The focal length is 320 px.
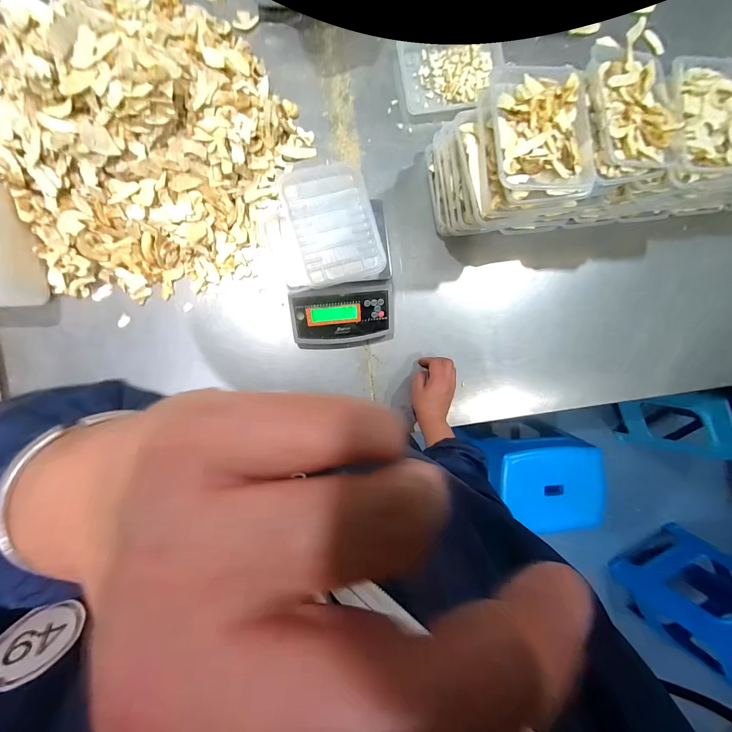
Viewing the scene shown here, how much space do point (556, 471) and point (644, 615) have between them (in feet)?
3.08

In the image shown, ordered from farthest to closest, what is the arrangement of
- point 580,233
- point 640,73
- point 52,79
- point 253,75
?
point 580,233 > point 253,75 > point 640,73 > point 52,79

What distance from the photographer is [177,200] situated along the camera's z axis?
53.8 cm

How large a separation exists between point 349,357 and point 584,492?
90.4cm

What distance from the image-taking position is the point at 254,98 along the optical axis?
0.57 m

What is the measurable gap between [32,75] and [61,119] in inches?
1.81

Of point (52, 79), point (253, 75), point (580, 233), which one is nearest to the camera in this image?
point (52, 79)

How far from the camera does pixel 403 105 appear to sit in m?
0.64

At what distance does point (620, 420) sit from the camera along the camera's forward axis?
134.4 cm

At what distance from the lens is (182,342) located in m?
0.61

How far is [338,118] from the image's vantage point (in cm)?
62.8

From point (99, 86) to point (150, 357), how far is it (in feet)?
1.34

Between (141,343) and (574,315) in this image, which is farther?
(574,315)

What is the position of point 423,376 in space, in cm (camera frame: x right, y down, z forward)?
(10.9, 1.9, 60.5)

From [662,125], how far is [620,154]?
0.283ft

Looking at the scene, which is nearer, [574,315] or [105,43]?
[105,43]

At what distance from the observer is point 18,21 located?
394mm

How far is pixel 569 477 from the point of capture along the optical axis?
1.04 m

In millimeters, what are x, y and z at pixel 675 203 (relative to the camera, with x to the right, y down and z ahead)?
(631, -332, 647)

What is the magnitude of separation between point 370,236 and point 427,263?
0.606 feet

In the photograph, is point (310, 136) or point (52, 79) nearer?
point (52, 79)

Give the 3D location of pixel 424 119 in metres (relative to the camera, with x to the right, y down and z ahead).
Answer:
(0.118, -0.501, 0.645)

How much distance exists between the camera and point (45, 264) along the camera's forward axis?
21.49 inches
